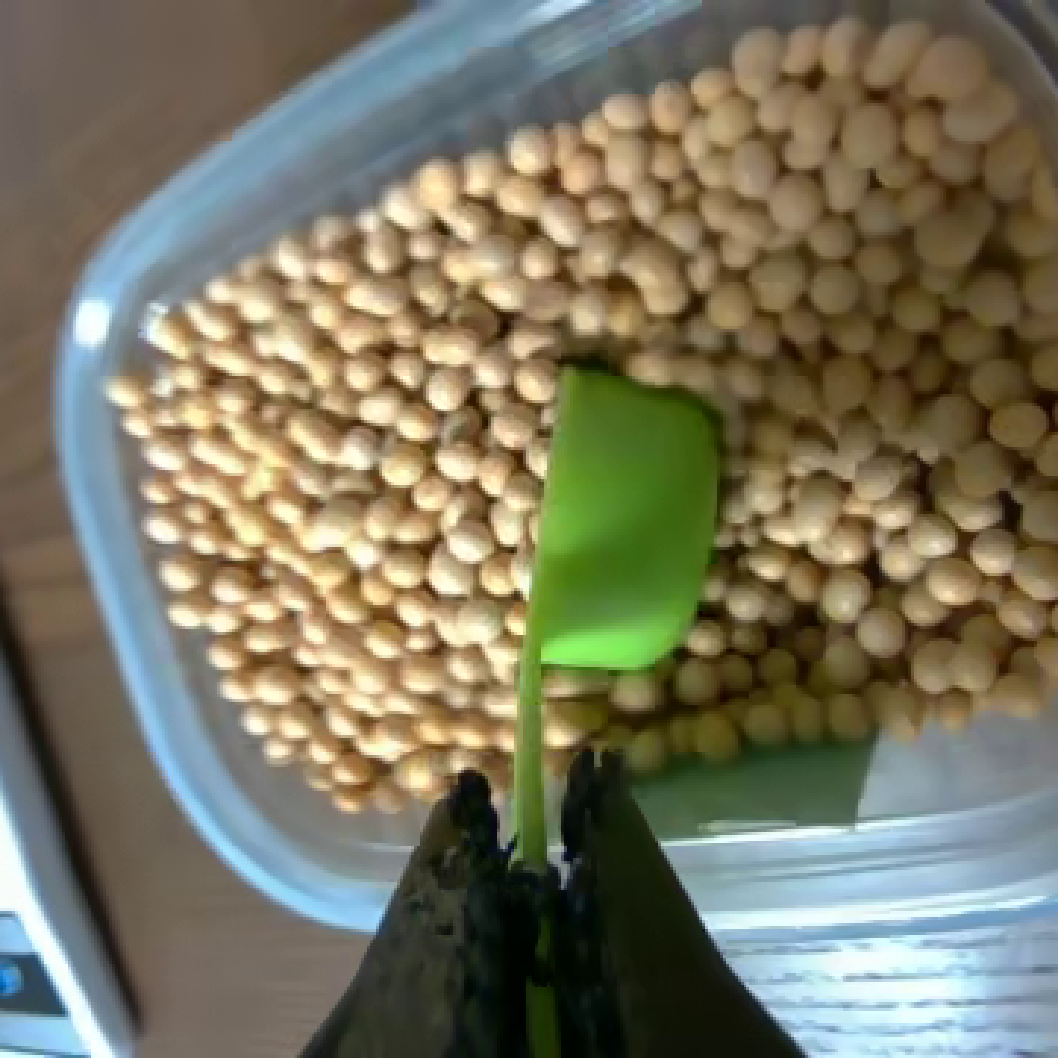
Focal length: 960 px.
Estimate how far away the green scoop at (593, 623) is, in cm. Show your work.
True size ≈ 2.1 cm
Endpoints: (530, 613), (681, 637)
Size in the image = √((681 - 530)² + (637 - 613)²) = 153 px
Depth = focal length · true size / size in the image = 960 · 2.1 / 153 = 13.2 cm
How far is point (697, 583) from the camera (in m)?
0.13
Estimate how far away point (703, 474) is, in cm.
12.6
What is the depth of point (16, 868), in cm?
28.8
